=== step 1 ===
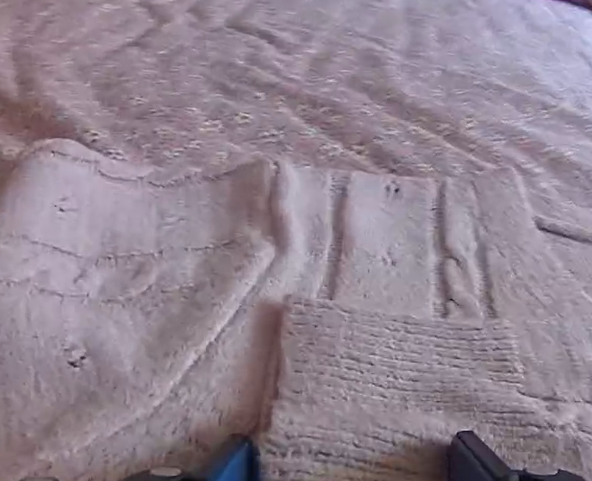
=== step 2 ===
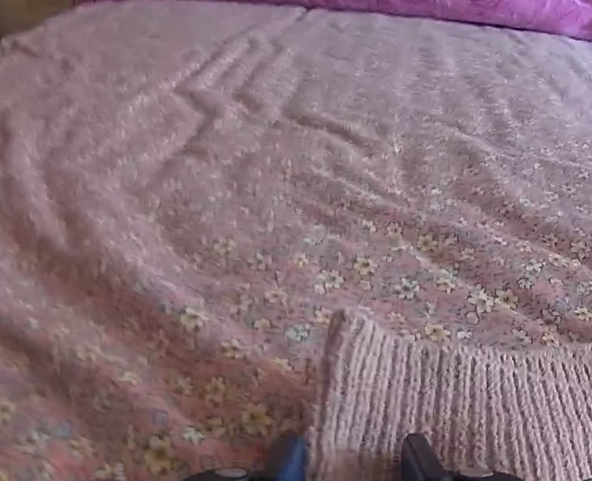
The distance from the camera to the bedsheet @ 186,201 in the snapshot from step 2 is 33 cm.
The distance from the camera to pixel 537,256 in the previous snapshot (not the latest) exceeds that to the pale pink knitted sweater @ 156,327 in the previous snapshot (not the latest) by 6 cm.
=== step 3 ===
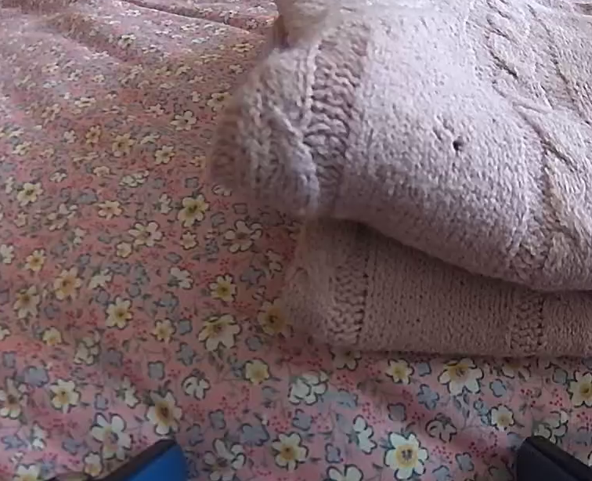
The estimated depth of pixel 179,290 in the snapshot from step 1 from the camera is 20 cm.
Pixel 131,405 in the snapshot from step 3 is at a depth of 15 cm.
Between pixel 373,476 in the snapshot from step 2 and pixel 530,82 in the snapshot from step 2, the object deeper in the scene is pixel 530,82 in the snapshot from step 2.
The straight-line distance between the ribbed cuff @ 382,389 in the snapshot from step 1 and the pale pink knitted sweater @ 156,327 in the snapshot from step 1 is 8 cm.
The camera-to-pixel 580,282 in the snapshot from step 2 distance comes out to 27 cm.
